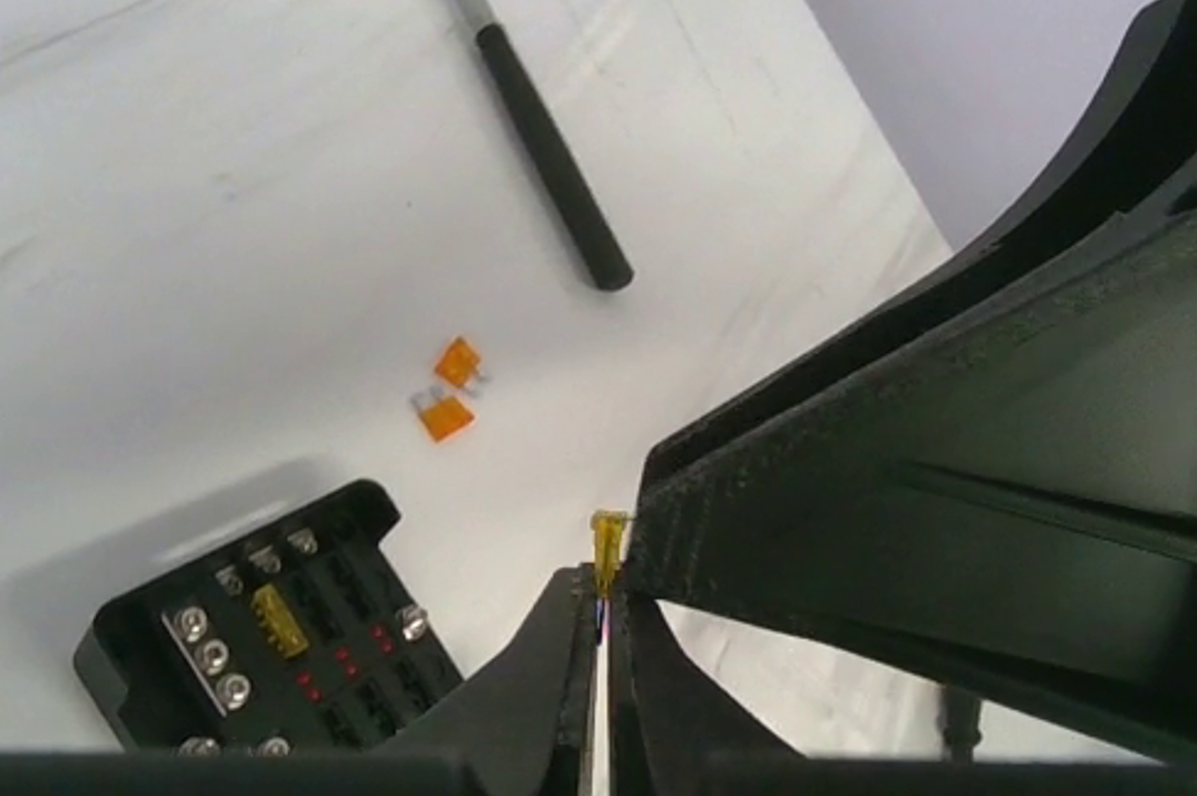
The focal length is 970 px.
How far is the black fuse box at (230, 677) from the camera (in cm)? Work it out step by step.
Physical span ≈ 8.5 cm
Edge pixels: (117, 732), (407, 593)
Span in pixels = √((407 - 117)² + (732 - 593)²) = 322 px
Depth = focal length · physical span / span in pixels = 970 · 8.5 / 322 = 25.6 cm
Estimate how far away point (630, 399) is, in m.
0.406
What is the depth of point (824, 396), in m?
0.122
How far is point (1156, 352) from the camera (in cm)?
11.1
